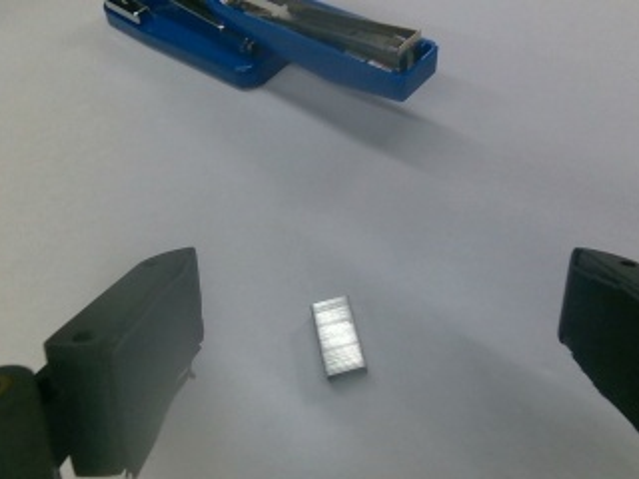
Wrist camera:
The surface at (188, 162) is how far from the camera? 19.5 cm.
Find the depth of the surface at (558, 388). The camera is 12.3 cm from the surface at (558, 388).
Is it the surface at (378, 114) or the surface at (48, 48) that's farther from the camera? The surface at (48, 48) is the more distant one.
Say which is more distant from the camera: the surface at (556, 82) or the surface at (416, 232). That would be the surface at (556, 82).
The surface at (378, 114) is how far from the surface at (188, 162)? My estimate is 8.7 cm.
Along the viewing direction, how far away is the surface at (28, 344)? Roughly 16.0 cm.
